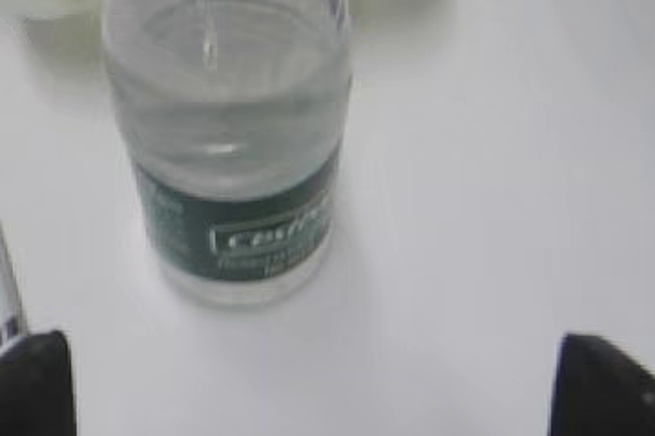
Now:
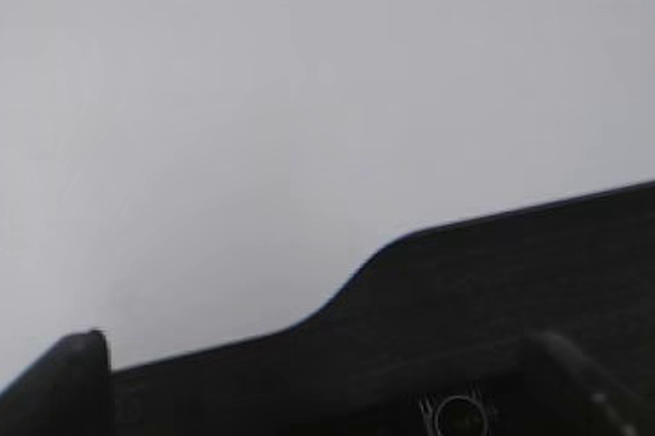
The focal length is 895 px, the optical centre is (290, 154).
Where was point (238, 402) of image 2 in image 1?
out of view
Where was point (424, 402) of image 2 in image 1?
out of view
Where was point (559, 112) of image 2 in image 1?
out of view
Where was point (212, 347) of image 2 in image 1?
out of view
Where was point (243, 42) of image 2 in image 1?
out of view
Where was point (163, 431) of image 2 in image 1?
out of view
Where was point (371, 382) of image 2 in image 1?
out of view
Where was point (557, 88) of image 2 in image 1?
out of view
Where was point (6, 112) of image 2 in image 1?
out of view
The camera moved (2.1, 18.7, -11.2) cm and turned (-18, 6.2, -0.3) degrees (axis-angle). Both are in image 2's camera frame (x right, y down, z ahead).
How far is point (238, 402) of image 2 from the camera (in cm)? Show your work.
Match in image 1: out of view, so can't triangulate
Depth ≈ 105.7 cm
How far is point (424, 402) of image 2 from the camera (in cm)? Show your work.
Match in image 1: out of view, so can't triangulate
Depth ≈ 105.5 cm
